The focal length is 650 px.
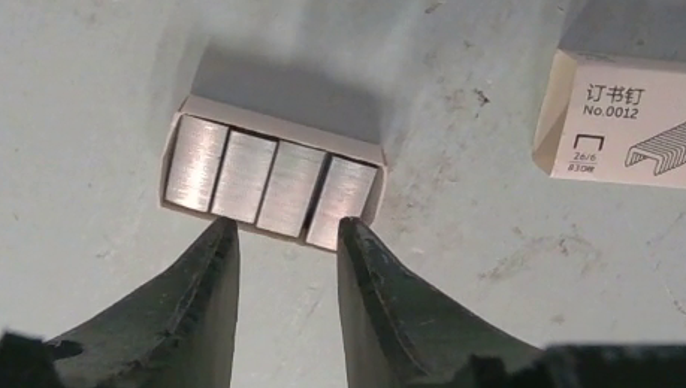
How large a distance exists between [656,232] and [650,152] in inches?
1.61

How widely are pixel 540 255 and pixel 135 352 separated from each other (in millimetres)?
148

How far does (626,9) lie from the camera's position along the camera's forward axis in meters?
0.164

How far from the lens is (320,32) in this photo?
16.3 cm

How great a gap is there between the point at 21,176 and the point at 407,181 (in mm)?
111

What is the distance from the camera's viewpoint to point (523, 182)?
186 millimetres

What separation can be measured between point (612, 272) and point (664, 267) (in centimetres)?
1.5

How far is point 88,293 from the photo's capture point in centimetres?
19.9

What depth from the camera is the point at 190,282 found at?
10.2 cm

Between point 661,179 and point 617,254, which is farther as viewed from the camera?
point 617,254

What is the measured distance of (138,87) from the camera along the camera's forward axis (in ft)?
0.553

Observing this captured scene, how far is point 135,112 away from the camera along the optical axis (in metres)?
0.172

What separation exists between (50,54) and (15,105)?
0.062 feet

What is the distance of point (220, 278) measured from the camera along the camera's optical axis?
120 millimetres

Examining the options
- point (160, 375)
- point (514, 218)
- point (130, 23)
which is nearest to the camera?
point (160, 375)

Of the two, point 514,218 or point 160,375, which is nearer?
point 160,375

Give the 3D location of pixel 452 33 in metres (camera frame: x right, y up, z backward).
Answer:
(0.027, 0.041, -0.165)

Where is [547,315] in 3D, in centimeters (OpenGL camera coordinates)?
(6.3, -3.7, -20.8)

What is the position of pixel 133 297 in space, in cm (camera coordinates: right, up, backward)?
(-3.2, -1.6, -9.7)

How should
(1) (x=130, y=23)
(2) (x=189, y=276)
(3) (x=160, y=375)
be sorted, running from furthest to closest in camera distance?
(1) (x=130, y=23) > (2) (x=189, y=276) > (3) (x=160, y=375)

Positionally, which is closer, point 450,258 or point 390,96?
point 390,96

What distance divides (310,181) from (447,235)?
0.046 m

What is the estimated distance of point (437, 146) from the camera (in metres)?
0.180
